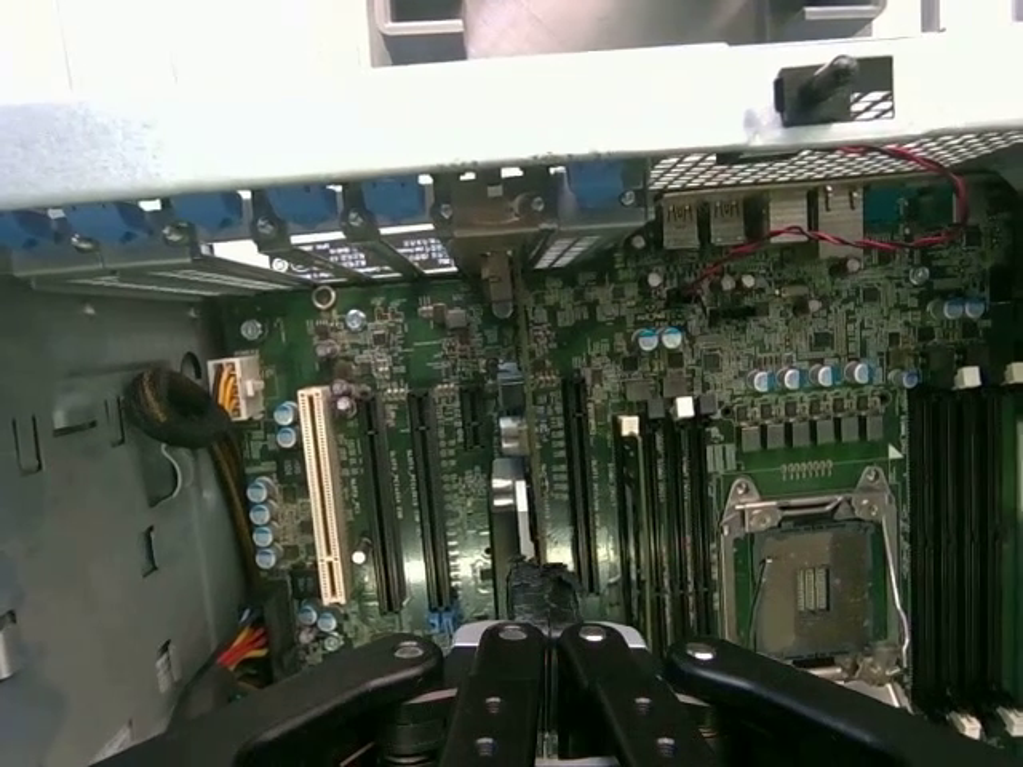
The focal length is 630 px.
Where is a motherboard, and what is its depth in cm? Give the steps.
Pixel: (676, 432)
Opposite edges: (243, 438), (913, 438)
Span in the image = 913 − 243 = 670 px
Real span ≈ 27.7 cm
Depth = focal length × real span ÷ span in the image = 630 × 27.7 ÷ 670 = 26.0 cm
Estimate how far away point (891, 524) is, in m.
0.263
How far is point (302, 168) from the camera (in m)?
0.101
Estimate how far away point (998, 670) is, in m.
0.270
